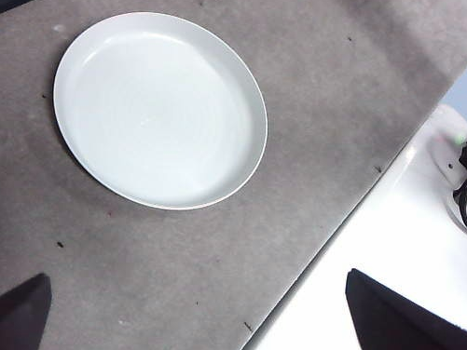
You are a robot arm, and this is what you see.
true width of the plate - 18.8 centimeters
